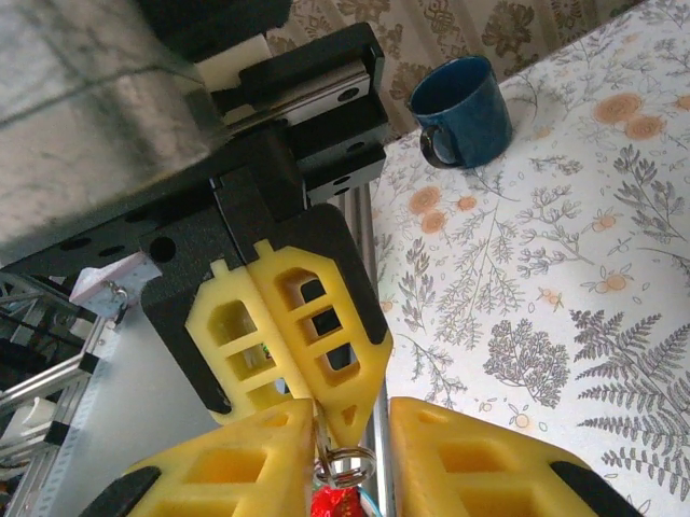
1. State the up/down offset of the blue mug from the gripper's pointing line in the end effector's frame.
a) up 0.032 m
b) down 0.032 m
a) up 0.032 m
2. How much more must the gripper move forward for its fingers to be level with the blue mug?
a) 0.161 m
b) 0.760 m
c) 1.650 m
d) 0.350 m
d) 0.350 m
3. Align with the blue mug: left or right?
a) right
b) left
a) right
